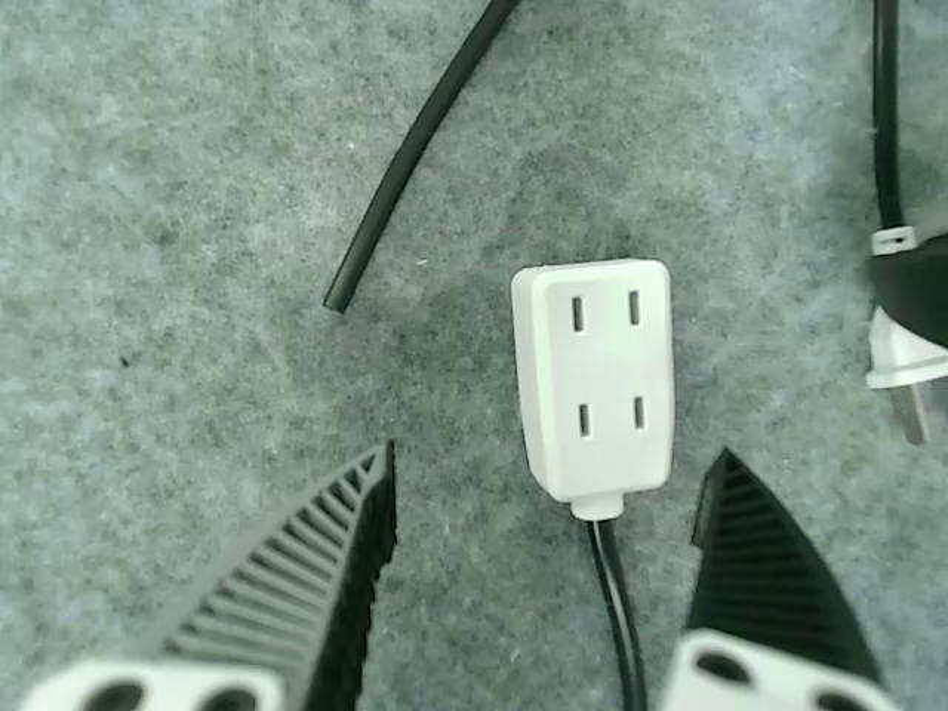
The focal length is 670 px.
required jaw opening for the white plug located at column 590, row 322	32 millimeters
the white plug located at column 590, row 322 span	57 millimeters
the white plug located at column 590, row 322 z distance from camera	133 millimeters
